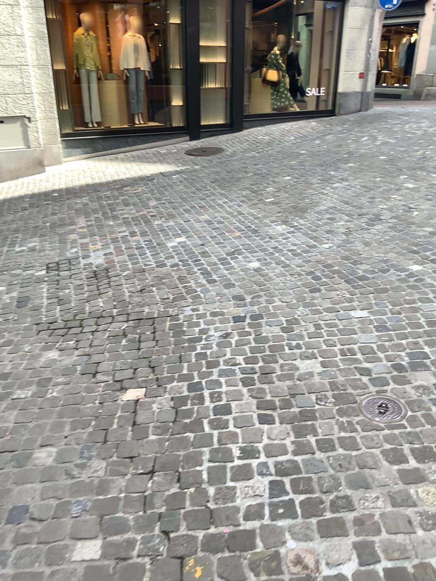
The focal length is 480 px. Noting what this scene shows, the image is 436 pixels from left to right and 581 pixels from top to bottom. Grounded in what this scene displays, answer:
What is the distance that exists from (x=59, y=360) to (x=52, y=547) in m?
1.34

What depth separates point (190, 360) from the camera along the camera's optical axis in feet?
9.04

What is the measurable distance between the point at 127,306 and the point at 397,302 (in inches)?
73.5

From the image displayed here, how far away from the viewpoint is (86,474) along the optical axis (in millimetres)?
1983

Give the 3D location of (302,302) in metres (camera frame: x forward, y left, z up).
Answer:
(3.30, -0.58, -0.12)

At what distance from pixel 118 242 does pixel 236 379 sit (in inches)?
105

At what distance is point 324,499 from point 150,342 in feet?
5.01

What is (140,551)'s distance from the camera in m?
1.62

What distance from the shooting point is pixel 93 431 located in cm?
224

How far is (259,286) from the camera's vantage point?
3.61 meters

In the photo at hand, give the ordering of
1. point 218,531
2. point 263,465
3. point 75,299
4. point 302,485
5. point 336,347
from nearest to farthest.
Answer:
point 218,531
point 302,485
point 263,465
point 336,347
point 75,299

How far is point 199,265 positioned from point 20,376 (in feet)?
5.86

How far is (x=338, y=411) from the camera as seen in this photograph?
2.22 metres

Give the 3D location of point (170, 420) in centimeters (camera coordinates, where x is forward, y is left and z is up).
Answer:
(228, 22, -64)

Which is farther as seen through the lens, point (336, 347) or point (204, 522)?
point (336, 347)

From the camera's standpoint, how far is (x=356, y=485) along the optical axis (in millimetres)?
1812

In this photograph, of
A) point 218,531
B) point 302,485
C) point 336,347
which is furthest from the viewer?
point 336,347

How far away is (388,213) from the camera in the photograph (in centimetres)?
483

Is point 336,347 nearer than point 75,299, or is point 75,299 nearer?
point 336,347

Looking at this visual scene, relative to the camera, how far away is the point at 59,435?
2.22 meters

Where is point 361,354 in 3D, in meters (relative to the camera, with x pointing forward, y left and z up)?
(2.65, -0.79, -0.38)

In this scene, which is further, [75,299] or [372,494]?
[75,299]

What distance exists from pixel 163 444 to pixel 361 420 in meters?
0.88
